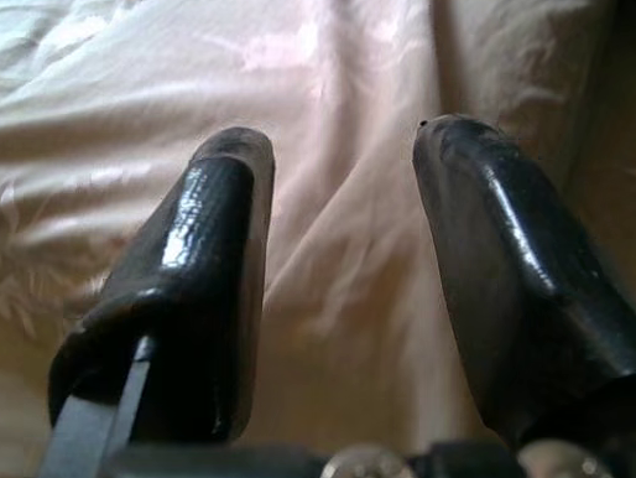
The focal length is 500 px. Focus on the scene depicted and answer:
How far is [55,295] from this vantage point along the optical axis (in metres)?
0.294

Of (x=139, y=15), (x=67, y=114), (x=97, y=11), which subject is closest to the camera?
(x=67, y=114)

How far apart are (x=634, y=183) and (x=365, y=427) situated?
1.012 feet

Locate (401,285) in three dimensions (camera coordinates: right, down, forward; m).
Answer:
(0.032, 0.018, 0.190)

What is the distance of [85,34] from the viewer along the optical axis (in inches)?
22.98

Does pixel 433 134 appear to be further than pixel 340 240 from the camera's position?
No

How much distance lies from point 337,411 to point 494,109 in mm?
174

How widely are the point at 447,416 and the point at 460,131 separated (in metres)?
0.130

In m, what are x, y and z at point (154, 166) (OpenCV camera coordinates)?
(-0.090, -0.040, 0.274)

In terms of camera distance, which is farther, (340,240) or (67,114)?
(67,114)

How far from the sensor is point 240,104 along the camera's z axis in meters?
0.289

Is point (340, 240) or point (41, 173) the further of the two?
point (41, 173)

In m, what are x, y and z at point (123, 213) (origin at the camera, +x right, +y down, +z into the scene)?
(-0.101, -0.013, 0.260)

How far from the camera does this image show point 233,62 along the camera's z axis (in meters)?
0.322

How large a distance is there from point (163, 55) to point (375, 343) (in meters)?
0.262

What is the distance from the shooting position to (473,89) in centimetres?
26.5

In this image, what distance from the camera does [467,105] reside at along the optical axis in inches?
10.10

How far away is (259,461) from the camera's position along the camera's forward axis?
2.10 inches

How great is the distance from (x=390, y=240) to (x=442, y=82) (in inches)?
4.02

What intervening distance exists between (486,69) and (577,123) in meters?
0.095

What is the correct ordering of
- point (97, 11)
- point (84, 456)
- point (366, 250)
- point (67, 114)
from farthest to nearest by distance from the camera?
point (97, 11)
point (67, 114)
point (366, 250)
point (84, 456)

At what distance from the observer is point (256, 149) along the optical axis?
3.34 inches

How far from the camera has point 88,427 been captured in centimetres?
6.7
